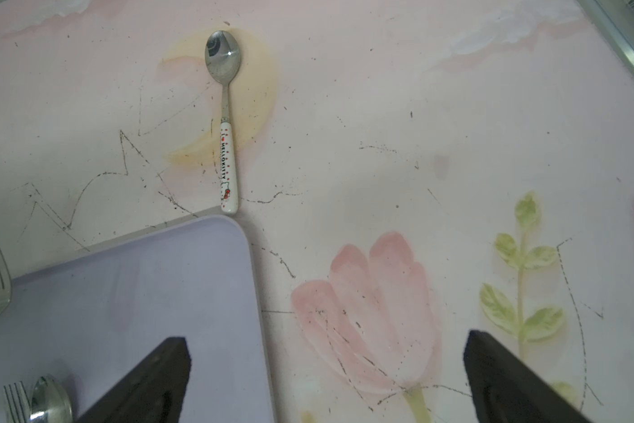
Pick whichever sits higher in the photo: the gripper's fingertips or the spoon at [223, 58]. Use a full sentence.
In the photo, the spoon at [223, 58] appears higher than the gripper's fingertips.
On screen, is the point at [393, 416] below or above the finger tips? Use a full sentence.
In the image, the point at [393, 416] is below the finger tips.
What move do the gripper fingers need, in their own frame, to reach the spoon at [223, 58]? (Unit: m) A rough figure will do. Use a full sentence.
To touch the spoon at [223, 58], the robot must shift its gripper 0.10 m to the left, 0.05 m up and 0.25 m forward.
